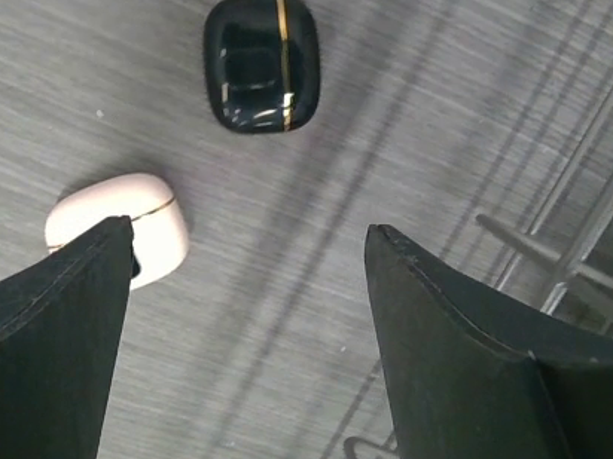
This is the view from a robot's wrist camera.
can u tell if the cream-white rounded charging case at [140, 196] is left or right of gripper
left
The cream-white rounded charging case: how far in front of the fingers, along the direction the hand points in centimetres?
5.0
